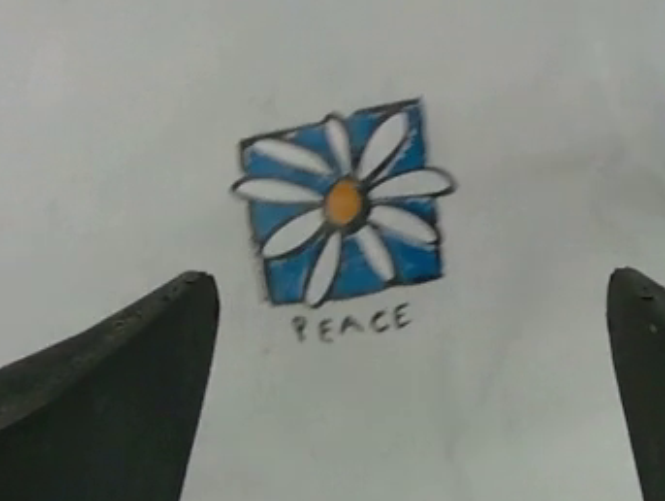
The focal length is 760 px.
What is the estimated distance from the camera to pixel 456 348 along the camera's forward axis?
0.294m

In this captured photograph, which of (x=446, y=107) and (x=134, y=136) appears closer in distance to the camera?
(x=446, y=107)

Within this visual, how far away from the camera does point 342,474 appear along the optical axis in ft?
1.041

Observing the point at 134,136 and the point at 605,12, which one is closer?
the point at 605,12

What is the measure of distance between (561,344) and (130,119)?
190mm

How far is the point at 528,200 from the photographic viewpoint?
0.275m

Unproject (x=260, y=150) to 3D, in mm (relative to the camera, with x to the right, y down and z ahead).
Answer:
(-27, -39, 301)

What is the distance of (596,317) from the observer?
0.908ft

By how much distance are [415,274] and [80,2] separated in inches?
6.71

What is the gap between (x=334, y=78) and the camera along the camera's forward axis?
0.287 m

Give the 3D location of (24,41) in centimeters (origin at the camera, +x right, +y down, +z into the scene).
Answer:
(-12.3, -8.5, 31.9)

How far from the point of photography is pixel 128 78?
31.0 centimetres

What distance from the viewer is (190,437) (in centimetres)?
14.5

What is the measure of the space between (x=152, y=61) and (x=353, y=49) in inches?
3.21

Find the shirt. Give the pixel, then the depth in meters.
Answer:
(411,282), 0.294 meters

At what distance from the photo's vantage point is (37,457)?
0.092 metres

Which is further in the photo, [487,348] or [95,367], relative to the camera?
[487,348]

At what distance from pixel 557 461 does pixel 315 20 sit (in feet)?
0.631
